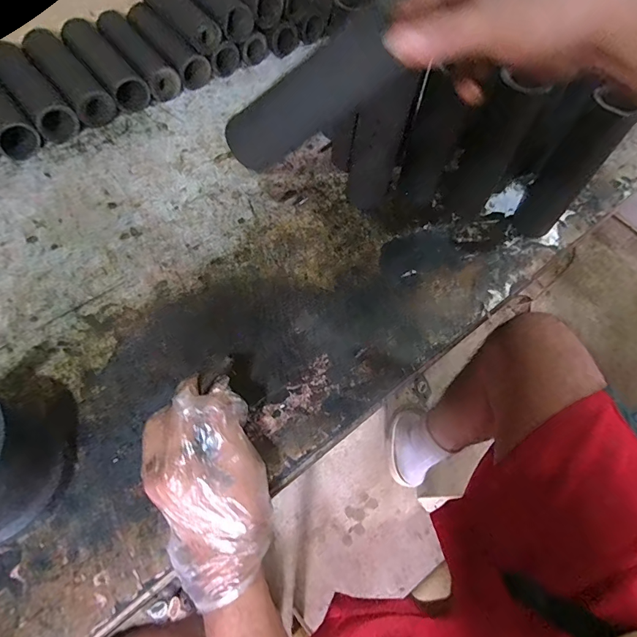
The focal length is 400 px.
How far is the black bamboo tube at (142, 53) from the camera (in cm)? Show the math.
Edges: (105, 12), (175, 97)
True span ~ 17.8 cm
Span in pixels = sqrt((175 - 105)**2 + (97 - 12)**2) = 110 px
Depth = focal length * true span / span in pixels = 400 * 17.8 / 110 = 64.7 cm
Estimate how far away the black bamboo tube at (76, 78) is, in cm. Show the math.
Edges: (31, 31), (108, 123)
True span ~ 18.2 cm
Span in pixels = sqrt((108 - 31)**2 + (123 - 31)**2) = 120 px
Depth = focal length * true span / span in pixels = 400 * 18.2 / 120 = 60.7 cm
